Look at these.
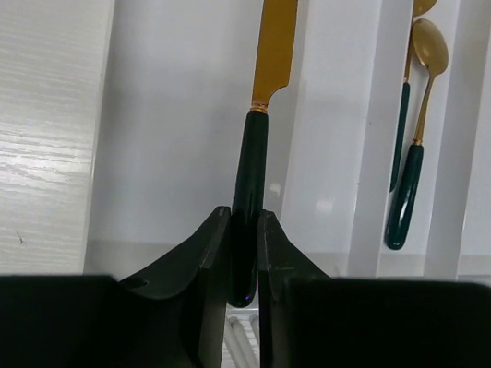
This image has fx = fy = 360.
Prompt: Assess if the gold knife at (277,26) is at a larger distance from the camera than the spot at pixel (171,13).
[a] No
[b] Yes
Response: [a] No

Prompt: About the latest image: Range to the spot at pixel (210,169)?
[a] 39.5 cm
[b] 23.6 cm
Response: [b] 23.6 cm

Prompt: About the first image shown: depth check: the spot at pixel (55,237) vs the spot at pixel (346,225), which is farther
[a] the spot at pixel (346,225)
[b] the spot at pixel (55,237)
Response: [a] the spot at pixel (346,225)

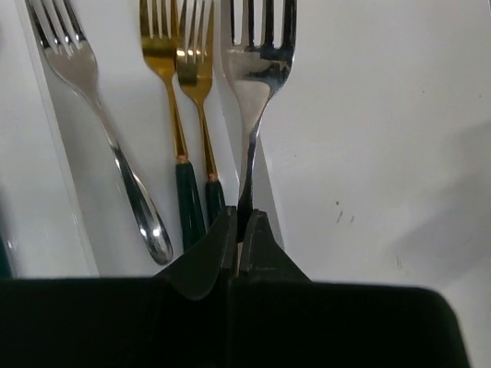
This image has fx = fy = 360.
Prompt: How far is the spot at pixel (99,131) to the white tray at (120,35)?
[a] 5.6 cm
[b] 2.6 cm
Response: [a] 5.6 cm

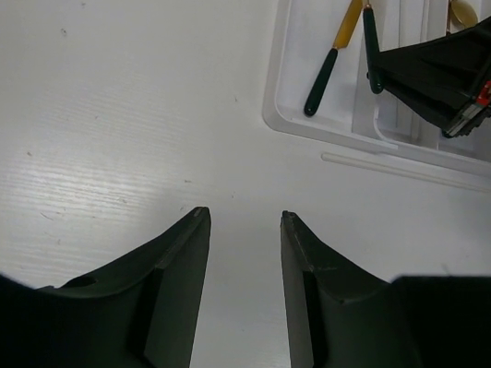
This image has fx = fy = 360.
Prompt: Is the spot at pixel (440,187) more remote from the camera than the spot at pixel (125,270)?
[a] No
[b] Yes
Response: [b] Yes

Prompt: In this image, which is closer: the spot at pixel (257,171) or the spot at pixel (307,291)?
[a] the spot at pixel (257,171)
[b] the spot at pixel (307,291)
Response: [b] the spot at pixel (307,291)

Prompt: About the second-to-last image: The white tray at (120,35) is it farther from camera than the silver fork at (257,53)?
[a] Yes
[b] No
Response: [a] Yes

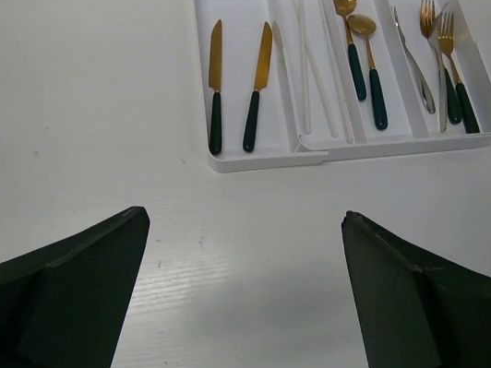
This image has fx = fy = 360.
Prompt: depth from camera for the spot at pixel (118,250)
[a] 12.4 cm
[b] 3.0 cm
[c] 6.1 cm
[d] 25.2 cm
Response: [a] 12.4 cm

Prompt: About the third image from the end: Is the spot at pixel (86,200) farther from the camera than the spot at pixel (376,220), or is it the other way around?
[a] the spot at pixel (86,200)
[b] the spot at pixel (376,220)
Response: [b] the spot at pixel (376,220)

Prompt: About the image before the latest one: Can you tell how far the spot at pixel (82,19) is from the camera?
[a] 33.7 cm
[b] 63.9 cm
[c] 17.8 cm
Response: [a] 33.7 cm

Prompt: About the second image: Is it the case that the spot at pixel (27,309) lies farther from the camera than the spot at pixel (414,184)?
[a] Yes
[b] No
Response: [b] No

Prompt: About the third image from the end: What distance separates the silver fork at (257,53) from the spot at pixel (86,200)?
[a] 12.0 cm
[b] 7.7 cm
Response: [a] 12.0 cm

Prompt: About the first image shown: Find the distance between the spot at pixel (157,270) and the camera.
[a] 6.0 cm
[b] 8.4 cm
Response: [b] 8.4 cm

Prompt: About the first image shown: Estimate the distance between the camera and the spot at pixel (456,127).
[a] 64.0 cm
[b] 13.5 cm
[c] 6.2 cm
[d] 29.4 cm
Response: [d] 29.4 cm

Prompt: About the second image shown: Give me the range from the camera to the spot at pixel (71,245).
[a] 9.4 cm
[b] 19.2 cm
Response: [b] 19.2 cm

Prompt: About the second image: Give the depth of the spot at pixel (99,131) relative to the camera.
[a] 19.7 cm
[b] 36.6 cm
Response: [a] 19.7 cm

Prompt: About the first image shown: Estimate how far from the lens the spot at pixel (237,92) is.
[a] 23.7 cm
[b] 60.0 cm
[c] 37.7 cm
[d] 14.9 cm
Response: [a] 23.7 cm

